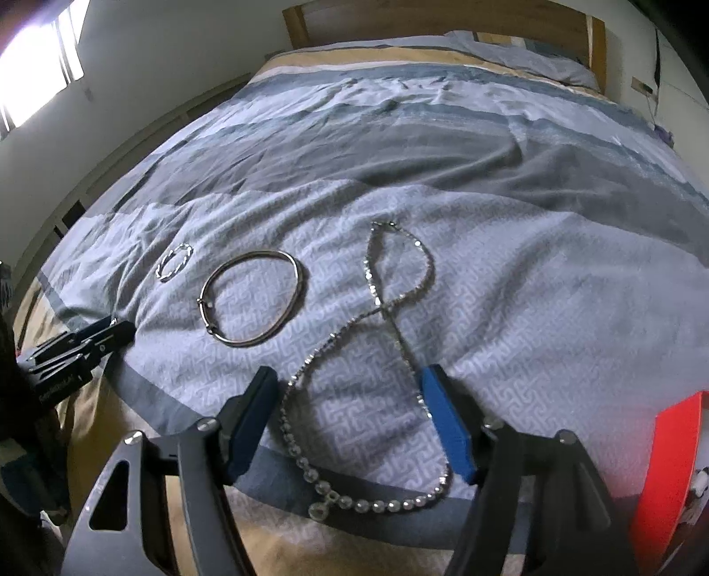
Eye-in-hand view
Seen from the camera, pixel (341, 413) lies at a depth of 103 mm.
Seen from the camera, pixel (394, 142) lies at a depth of 234 mm.
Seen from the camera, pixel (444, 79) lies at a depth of 469 mm.
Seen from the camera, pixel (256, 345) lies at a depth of 130 mm.
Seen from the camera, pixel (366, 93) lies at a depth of 403 mm.
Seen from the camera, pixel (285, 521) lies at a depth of 77 mm.
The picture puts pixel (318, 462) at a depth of 93 mm.
